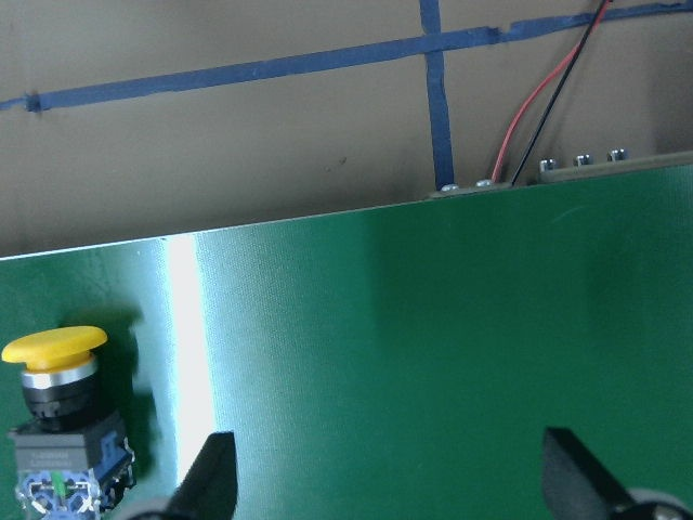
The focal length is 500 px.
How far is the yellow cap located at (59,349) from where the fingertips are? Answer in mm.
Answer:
148 mm
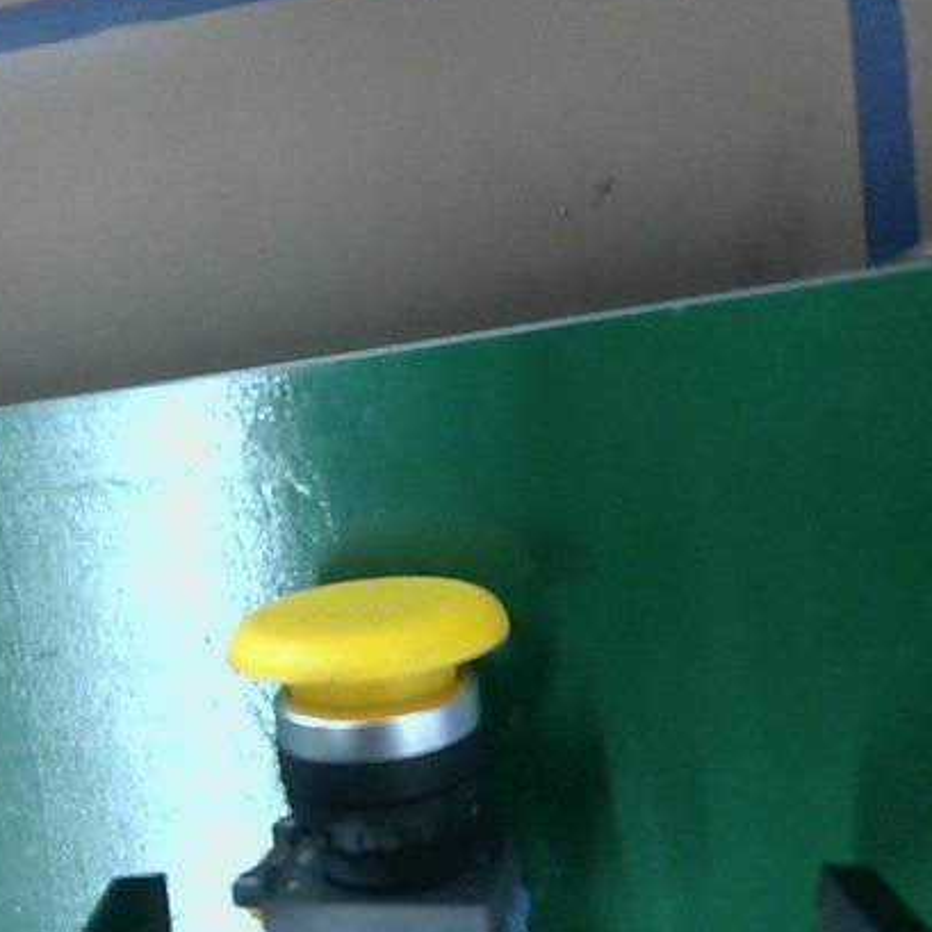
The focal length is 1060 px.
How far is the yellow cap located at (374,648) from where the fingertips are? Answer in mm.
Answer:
45 mm
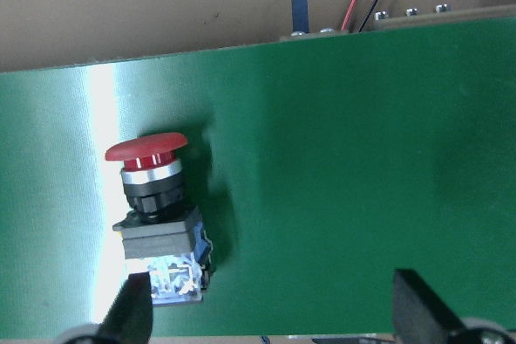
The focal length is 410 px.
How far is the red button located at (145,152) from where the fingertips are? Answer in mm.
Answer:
78 mm
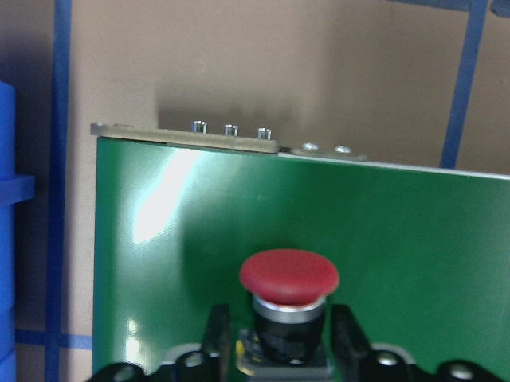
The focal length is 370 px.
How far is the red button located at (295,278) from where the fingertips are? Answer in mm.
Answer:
32 mm
